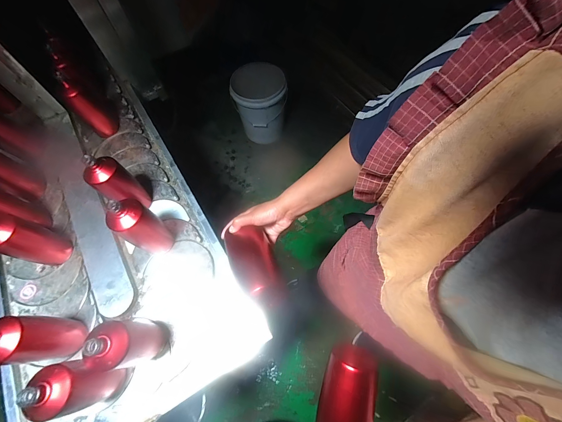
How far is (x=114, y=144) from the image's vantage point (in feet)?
2.794

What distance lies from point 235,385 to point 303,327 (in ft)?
1.218

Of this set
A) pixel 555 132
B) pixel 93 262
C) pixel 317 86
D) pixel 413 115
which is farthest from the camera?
pixel 317 86

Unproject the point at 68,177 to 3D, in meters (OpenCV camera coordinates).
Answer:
(-0.619, -0.098, 0.765)

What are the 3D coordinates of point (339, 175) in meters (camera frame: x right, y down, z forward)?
(0.094, -0.057, 0.423)

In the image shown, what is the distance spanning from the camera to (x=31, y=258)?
24.23 inches

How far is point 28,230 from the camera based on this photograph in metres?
0.606

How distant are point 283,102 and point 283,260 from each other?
84.2 cm

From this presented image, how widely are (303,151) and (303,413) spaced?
1.295 m

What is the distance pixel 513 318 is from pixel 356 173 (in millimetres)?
271

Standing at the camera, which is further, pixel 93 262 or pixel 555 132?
pixel 93 262

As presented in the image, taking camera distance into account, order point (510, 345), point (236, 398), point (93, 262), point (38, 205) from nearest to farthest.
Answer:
1. point (510, 345)
2. point (93, 262)
3. point (38, 205)
4. point (236, 398)

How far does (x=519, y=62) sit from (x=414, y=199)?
0.327 feet

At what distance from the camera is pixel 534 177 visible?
13.9 centimetres

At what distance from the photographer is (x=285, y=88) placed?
54.80 inches

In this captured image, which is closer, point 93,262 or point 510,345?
point 510,345

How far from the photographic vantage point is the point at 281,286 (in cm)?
125.2

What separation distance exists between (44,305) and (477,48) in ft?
2.970

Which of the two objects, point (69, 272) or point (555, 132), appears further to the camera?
point (69, 272)

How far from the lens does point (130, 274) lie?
0.666 meters

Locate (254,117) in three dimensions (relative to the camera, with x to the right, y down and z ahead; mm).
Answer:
(-147, -526, 1472)

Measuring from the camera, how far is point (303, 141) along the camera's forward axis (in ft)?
5.058

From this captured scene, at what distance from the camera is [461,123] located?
0.507 ft
